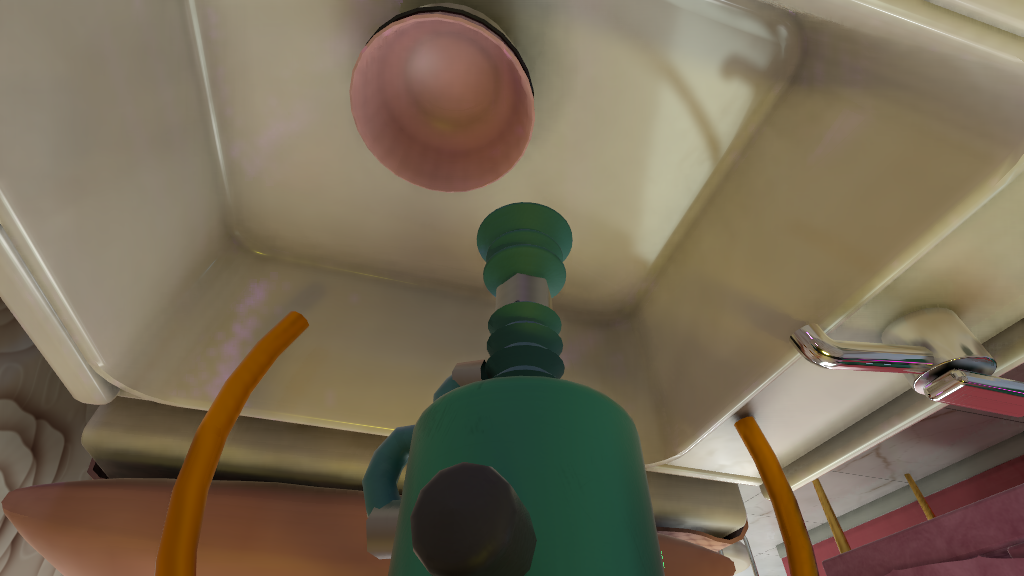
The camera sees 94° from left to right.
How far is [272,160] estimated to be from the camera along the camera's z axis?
0.41 meters

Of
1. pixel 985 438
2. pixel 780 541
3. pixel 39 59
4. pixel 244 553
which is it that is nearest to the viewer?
pixel 39 59

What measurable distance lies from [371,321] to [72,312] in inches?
8.59

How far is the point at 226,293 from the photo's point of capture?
445mm

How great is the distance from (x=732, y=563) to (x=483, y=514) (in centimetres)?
52.5

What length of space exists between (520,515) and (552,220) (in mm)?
78

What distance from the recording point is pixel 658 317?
18.84 inches

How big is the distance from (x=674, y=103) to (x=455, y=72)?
6.56 inches

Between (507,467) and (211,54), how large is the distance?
404mm

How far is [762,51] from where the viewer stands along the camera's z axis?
33.5cm

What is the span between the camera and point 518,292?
4.04 inches

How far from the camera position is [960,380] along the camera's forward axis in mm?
281

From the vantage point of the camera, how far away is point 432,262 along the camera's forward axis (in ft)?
1.59

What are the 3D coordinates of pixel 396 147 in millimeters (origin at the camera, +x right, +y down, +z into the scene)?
(-82, -100, 338)

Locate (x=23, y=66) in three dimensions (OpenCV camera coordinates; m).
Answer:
(-0.242, -0.110, 0.236)

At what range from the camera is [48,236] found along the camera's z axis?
0.28 metres

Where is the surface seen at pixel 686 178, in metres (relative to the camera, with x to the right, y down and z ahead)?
(0.150, -0.094, 0.410)

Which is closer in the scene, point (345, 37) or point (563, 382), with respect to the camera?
point (563, 382)

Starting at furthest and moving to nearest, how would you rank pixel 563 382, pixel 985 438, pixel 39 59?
pixel 985 438 → pixel 39 59 → pixel 563 382

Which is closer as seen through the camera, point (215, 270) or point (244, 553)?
point (244, 553)

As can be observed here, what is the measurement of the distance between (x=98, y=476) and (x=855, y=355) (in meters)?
0.64

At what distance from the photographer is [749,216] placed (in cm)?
37.3

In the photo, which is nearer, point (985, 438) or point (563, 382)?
point (563, 382)
